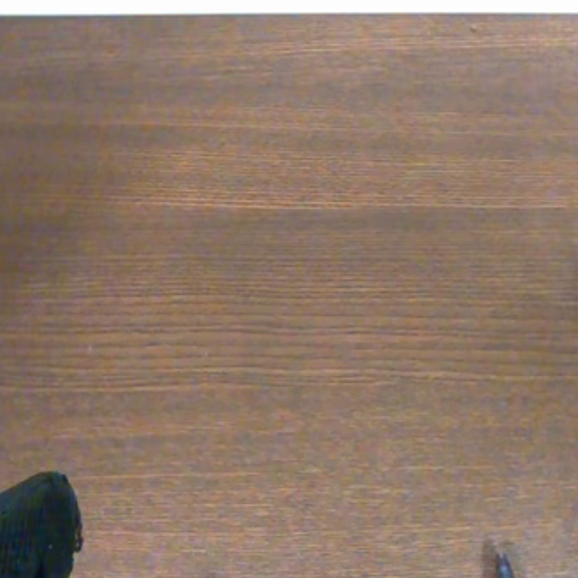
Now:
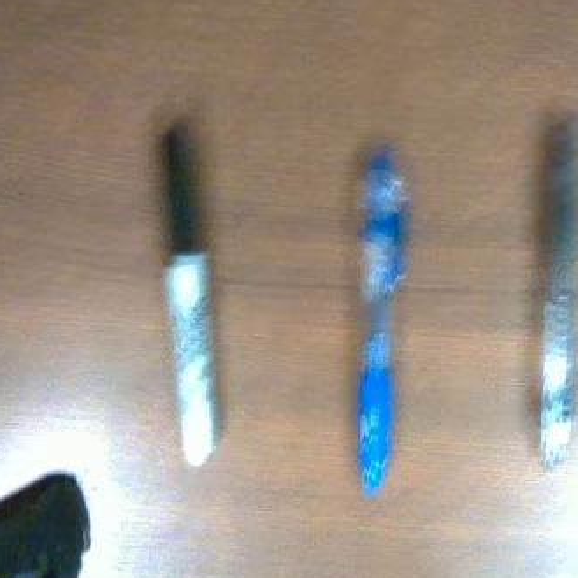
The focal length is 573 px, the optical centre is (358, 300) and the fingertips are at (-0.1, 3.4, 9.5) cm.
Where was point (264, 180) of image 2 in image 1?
out of view
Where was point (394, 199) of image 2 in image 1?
out of view
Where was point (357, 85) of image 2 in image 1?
[336, 550]
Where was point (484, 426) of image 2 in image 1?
out of view
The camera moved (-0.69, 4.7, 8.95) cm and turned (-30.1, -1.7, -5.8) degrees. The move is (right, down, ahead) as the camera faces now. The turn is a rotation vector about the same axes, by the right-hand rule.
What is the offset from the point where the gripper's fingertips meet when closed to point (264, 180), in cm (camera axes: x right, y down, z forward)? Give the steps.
In image 1: out of view, so can't triangulate
Depth by eye ≈ 22.6 cm
Right of the camera = (x − centre x) × depth ÷ focal length = (264 − 358) × 22.6 ÷ 573 = -3.7 cm
Down from the camera = (y − centre y) × depth ÷ focal length = (180 − 300) × 22.6 ÷ 573 = -4.7 cm
Offset = (right, down, depth) − fingertips = (-3.7, -4.7, 22.6) − (-0.1, 3.4, 9.5) = (-3.6, -8.1, 13.1) cm
Between the fingers? no
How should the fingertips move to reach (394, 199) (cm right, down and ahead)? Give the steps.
In image 1: out of view, so can't triangulate
Depth by eye ≈ 22.7 cm
Right of the camera = (x − centre x) × depth ÷ focal length = (394 − 358) × 22.7 ÷ 573 = 1.4 cm
Down from the camera = (y − centre y) × depth ÷ focal length = (199 − 300) × 22.7 ÷ 573 = -4.0 cm
Offset = (right, down, depth) − fingertips = (1.4, -4.0, 22.7) − (-0.1, 3.4, 9.5) = (1.5, -7.4, 13.2) cm
Between the fingers? no
